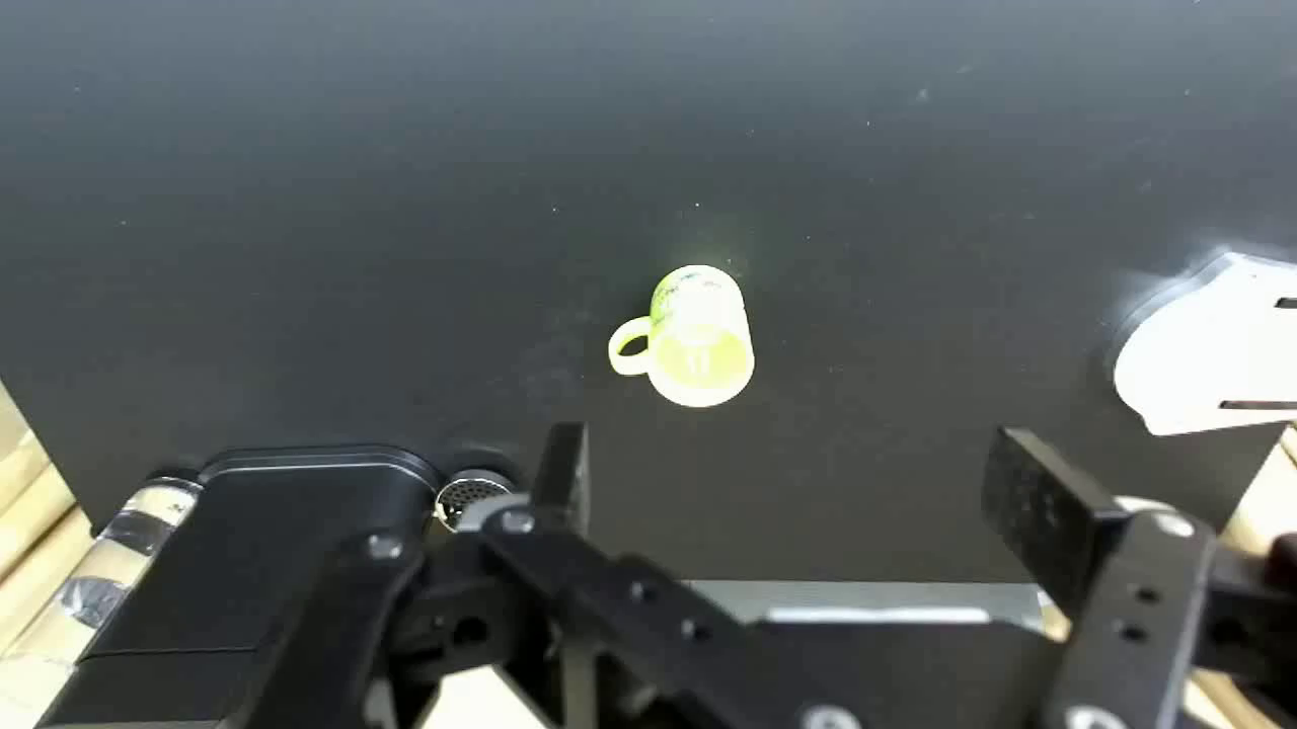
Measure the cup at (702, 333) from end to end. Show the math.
True span ≈ 11.2 cm
Endpoints: (654, 387), (740, 292)
Apparent span = √((740 - 654)² + (387 - 292)²) = 128 px
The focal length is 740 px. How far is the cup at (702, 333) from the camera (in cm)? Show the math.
Depth = focal length · true span / apparent span = 740 · 11.2 / 128 = 64.8 cm
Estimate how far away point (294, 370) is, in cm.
73.6
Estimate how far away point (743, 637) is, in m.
0.084
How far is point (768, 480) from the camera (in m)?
0.813
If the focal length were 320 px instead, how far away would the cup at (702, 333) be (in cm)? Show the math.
Depth = focal length · true span / apparent span = 320 · 11.2 / 128 = 28.0 cm
